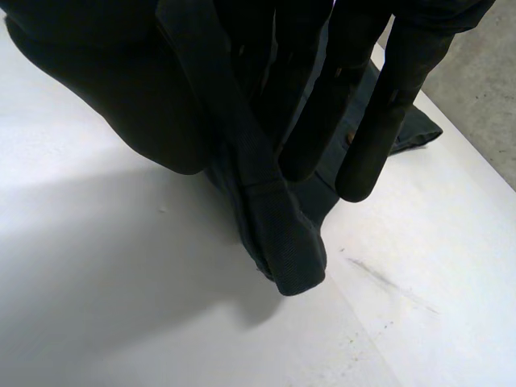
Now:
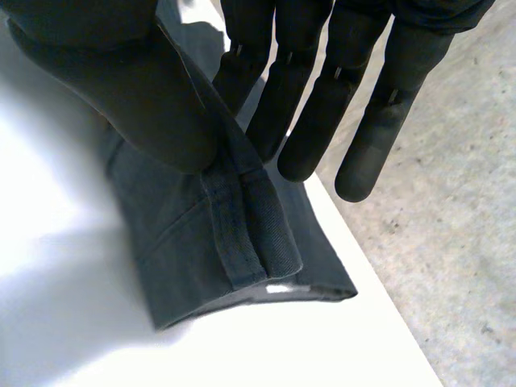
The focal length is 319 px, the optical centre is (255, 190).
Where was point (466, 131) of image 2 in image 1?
out of view
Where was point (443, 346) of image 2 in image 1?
out of view
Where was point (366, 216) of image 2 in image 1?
[494, 130]
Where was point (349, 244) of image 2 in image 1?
[479, 160]
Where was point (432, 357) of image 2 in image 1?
out of view
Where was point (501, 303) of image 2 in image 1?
out of view
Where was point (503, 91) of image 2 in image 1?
out of view
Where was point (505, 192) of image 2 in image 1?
out of view
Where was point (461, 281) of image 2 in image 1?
out of view
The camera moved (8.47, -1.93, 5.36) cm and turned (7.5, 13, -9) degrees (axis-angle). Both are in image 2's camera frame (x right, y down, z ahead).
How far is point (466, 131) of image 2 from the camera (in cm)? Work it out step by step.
Match in image 1: out of view, so can't triangulate
Depth by eye ≈ 50.4 cm
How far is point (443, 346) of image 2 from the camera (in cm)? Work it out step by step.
Match in image 1: out of view, so can't triangulate
Depth by eye ≈ 51.7 cm
